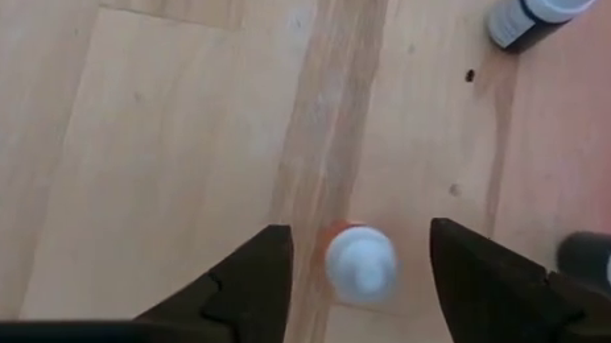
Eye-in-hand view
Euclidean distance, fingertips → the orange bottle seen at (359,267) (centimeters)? 1.8 centimetres.
